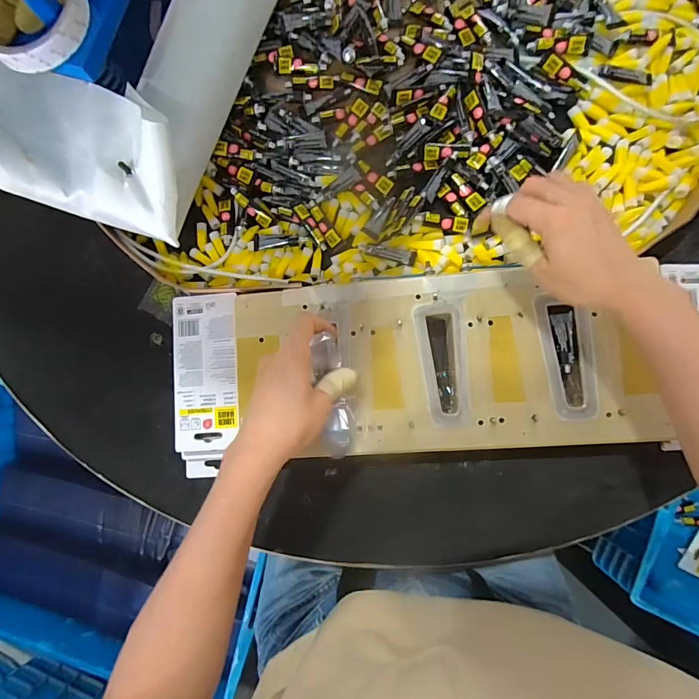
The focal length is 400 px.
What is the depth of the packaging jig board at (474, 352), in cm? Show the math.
Endpoints: (235, 371), (637, 352)
Physical size ≈ 37.6 cm
Apparent size = √((637 − 235)² + (371 − 352)²) = 402 px
Distance = focal length × physical size / apparent size = 400 × 37.6 / 402 = 37.4 cm
